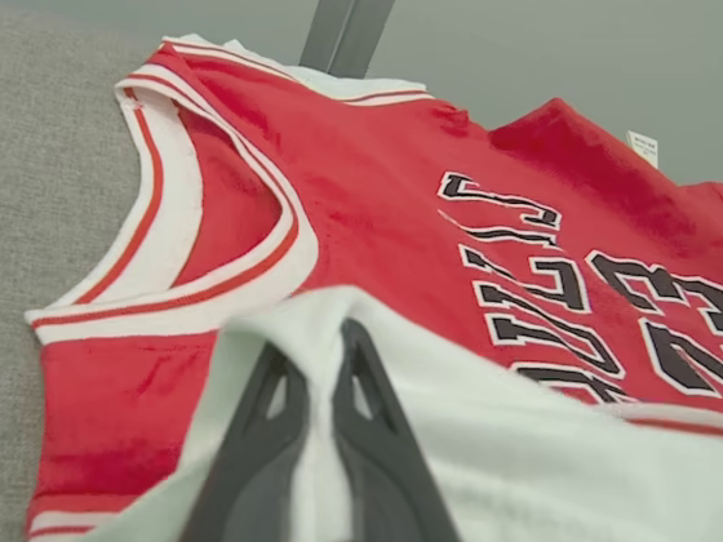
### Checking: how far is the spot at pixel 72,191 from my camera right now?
0.204 metres.

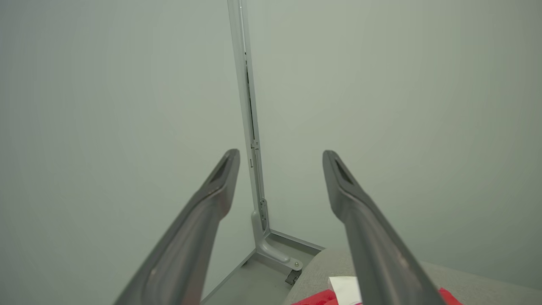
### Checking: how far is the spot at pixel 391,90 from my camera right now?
0.579 metres.

